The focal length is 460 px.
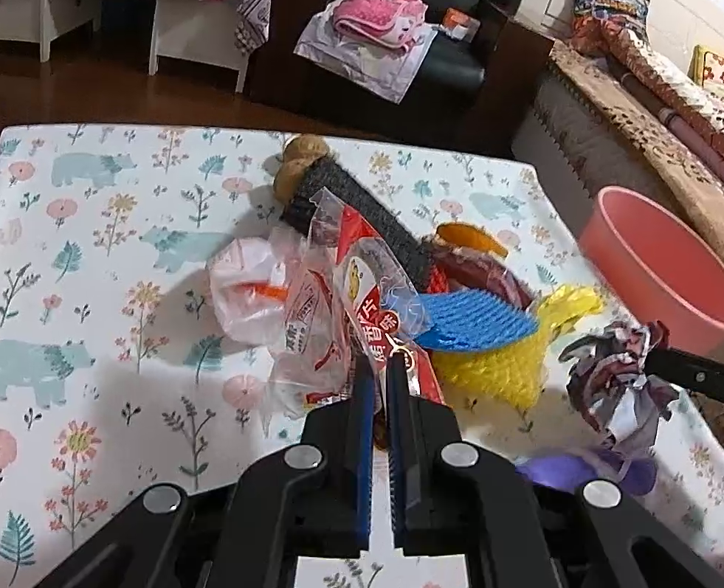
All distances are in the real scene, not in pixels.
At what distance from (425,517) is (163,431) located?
15.9cm

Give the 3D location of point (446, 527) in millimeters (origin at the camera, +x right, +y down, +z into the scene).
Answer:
(13, 38, 66)

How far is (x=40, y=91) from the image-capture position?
116.9cm

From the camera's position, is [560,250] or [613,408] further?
[560,250]

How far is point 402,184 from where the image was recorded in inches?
15.11

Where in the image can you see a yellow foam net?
(504,353)

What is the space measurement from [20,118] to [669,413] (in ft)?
5.359

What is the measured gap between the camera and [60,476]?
154 millimetres

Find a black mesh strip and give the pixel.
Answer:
[346,189]

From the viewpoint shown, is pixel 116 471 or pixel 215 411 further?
pixel 215 411

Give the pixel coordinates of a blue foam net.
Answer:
(474,319)

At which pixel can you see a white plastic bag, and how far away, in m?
(246, 286), 0.213 m

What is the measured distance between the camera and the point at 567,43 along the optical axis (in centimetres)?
148.9

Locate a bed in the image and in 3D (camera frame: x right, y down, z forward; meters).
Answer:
(718, 168), at (0.864, -0.285, 0.822)

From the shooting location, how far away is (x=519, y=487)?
0.217 feet

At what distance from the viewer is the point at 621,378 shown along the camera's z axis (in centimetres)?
21.5

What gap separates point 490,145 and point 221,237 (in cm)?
136.6

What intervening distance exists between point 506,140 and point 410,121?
0.342 metres

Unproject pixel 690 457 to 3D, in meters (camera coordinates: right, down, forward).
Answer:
(0.236, 0.125, 0.253)

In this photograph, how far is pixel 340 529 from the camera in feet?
0.216

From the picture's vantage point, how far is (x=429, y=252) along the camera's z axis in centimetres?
30.0

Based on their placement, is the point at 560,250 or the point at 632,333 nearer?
the point at 632,333
